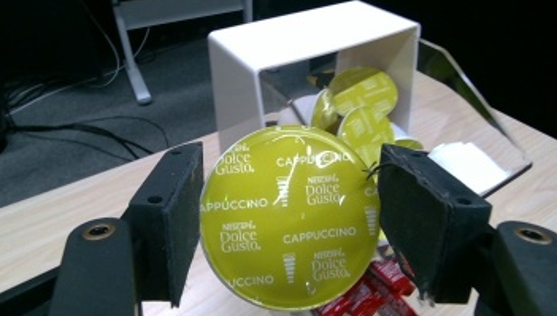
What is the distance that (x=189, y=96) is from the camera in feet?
6.036

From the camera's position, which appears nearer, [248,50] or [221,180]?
[221,180]

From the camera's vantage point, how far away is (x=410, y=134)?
11.29 inches

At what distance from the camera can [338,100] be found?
0.890 feet

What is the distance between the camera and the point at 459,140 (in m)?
0.259

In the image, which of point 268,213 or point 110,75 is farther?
point 110,75

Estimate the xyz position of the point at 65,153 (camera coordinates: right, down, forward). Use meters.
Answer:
(-0.936, -0.021, 1.465)

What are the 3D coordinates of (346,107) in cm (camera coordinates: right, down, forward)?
(5.2, -3.9, 26.8)

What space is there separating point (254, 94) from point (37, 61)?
2.051m

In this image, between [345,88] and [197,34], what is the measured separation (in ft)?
7.845

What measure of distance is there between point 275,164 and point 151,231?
4.0cm

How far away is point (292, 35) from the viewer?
0.228 m

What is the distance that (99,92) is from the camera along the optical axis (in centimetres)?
183.7

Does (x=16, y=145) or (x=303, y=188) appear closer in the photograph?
(x=303, y=188)

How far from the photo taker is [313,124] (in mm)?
231

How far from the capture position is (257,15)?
2.329 m

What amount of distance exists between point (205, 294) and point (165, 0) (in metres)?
1.936

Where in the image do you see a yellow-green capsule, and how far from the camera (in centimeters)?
(289, 216), 9.5 centimeters
